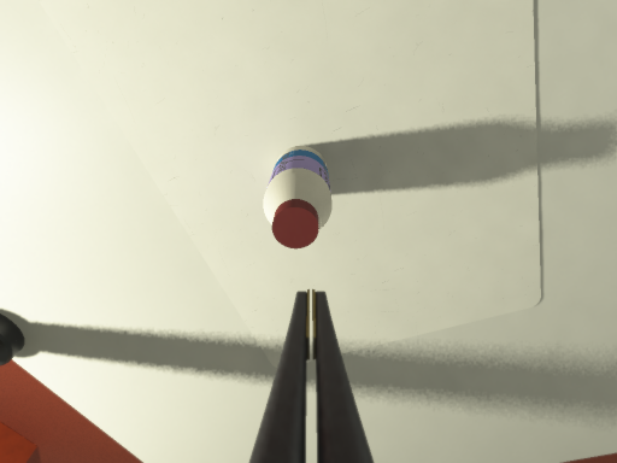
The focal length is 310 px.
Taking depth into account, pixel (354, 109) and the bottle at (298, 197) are 5 inches apart.
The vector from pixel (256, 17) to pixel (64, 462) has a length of 107 inches.
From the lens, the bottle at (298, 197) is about 8 inches away.
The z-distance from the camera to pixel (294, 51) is 10 inches.
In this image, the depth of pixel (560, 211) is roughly 12 inches.
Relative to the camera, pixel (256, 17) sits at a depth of 9 inches.
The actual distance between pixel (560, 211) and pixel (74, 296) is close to 22 inches.
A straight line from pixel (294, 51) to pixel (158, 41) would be 4 inches long.
